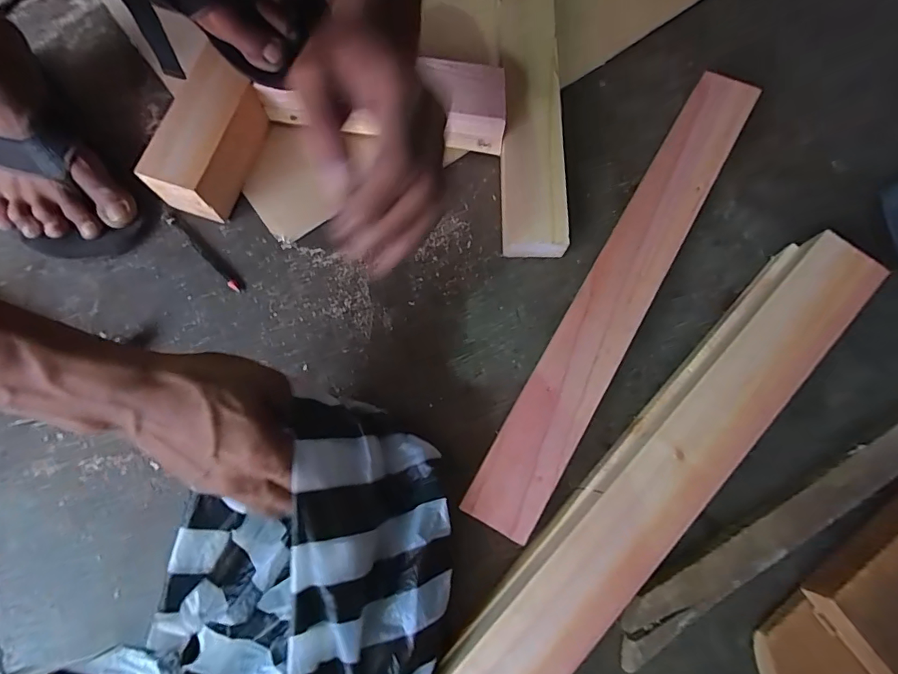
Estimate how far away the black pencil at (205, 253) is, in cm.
44.2
